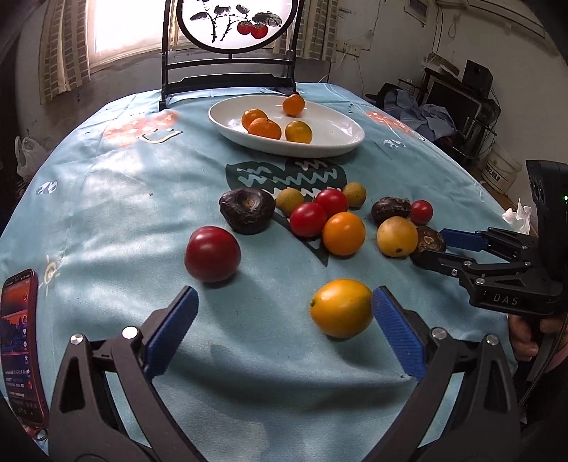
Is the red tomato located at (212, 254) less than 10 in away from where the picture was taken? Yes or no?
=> yes
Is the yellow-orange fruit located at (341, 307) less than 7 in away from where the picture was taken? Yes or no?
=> yes
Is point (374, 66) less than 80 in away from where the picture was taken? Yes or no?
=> yes
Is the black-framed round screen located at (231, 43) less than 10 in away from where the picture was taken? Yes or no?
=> no
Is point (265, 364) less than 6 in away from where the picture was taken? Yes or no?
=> yes
